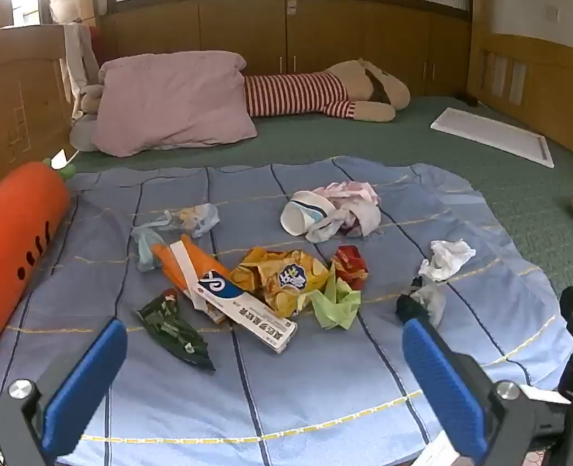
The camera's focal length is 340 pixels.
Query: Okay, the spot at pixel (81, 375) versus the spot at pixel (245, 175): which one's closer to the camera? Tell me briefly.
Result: The spot at pixel (81, 375).
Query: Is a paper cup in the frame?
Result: Yes
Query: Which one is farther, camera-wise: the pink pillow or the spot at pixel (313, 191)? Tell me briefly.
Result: It's the pink pillow.
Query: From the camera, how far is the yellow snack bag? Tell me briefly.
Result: I'd say 42.4cm.
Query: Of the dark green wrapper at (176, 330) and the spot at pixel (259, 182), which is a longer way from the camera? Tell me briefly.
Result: The spot at pixel (259, 182) is the more distant one.
